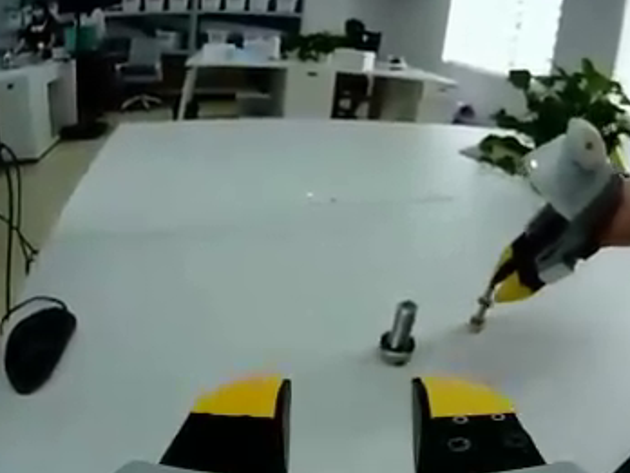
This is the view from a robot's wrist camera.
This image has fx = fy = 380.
Query: Which is further off, pixel (397, 49) or the stud near (397, 332)?
Result: pixel (397, 49)
Query: How far does pixel (337, 318) lie from the point of view of this shot, in centimetres? Digits only.
Result: 42.2
Query: Using depth, how far is the black mouse near (37, 345) from pixel (337, 318), in centimetres? Digits only.
Result: 32.8
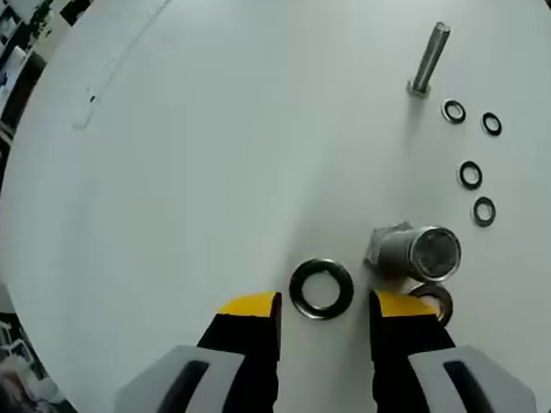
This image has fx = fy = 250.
Query: Which is further off, the thin bolt near (428, 59) or the thick threaded stud near (420, 252)?
Result: thin bolt
Query: How far does the large black washer near (321, 289) lie from the point of view of this shot, in centimetres? Digits only.
Result: 13.5
Query: Using depth, how far is the thin bolt near (428, 59) from the large black washer near (321, 289), in centimetres? Digits only.
Result: 14.9
